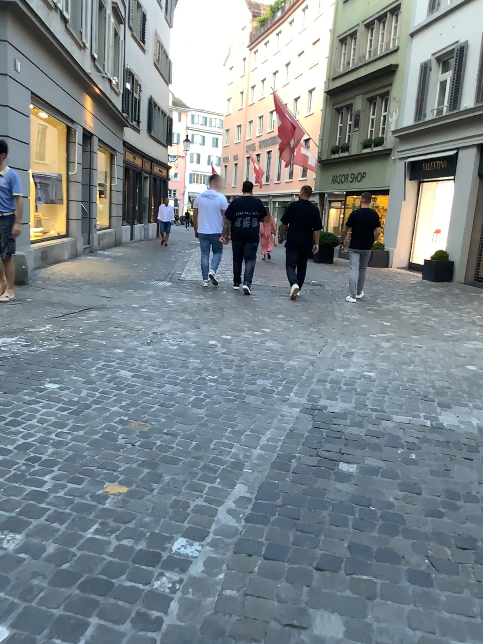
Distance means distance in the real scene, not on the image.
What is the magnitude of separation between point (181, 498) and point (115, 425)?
84 centimetres

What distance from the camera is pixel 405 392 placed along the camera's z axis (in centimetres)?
406

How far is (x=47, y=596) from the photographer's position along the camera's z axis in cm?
170

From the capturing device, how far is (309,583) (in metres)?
1.86

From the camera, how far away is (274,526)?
2.21 meters

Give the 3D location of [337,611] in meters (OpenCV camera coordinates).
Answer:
(0.31, 0.96, 1.74)

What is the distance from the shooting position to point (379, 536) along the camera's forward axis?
2.16m

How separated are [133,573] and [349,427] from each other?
1824mm

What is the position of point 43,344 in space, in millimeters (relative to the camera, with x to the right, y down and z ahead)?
(-1653, 248, 4469)

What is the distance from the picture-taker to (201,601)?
1.75m

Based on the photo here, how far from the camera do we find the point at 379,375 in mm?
4473

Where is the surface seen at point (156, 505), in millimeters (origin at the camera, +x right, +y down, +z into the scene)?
(-360, 811, 2275)

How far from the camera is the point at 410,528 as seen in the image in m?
2.23

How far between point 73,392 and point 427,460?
2.20m

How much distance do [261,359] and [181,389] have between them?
44.3 inches

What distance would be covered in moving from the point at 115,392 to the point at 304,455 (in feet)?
4.49

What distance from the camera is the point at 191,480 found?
8.30ft

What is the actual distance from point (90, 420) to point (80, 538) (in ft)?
3.75
